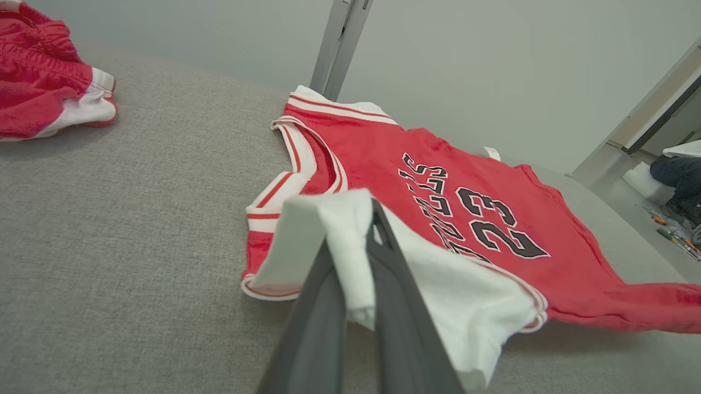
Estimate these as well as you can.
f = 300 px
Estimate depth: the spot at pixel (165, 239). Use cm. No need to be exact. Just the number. 18
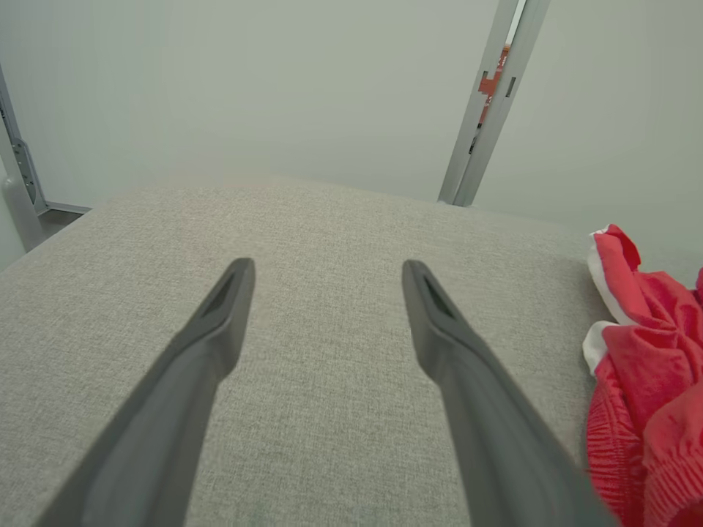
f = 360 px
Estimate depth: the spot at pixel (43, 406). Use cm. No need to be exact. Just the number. 18
